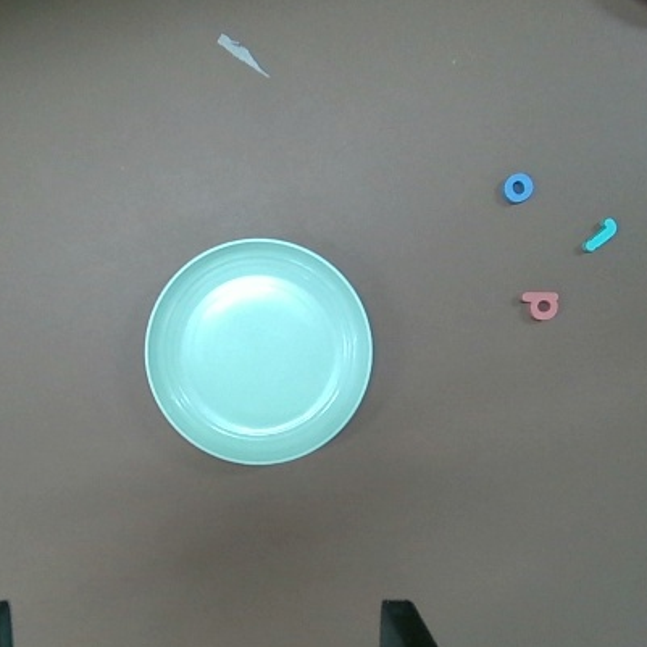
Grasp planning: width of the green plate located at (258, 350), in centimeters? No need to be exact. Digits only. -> 20
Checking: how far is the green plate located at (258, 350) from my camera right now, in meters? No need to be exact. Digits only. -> 0.56
